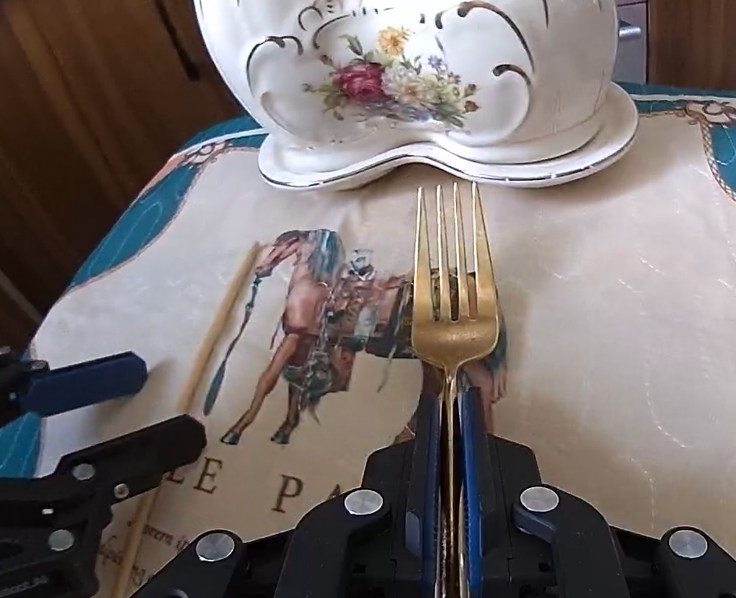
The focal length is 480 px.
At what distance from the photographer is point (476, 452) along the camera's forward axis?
9.0 cm

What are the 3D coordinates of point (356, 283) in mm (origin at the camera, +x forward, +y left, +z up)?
(191, 5, 6)

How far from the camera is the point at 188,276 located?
0.23 m

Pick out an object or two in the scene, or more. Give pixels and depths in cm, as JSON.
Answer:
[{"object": "gold fork", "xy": [455, 339], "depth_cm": 14.5}, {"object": "quilted mat", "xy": [726, 322], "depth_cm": 12.3}, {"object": "ceramic holder", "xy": [405, 56], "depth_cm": 15.4}]

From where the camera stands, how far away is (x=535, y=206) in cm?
18.5

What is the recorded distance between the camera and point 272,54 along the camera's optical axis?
164 millimetres

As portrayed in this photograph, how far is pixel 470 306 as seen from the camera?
0.494ft

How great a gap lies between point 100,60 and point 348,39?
472 millimetres

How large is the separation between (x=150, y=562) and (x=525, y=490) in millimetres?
135

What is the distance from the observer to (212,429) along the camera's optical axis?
16.7 cm

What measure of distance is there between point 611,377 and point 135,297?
22.9 centimetres

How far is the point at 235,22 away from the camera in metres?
0.16

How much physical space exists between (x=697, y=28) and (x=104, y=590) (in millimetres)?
946

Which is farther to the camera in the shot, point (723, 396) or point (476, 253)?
point (476, 253)

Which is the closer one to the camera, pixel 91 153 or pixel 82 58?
pixel 82 58

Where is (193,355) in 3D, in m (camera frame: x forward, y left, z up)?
(0.196, 0.075, -0.024)

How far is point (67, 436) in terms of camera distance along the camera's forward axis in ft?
0.63

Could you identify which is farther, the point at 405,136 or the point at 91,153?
the point at 91,153
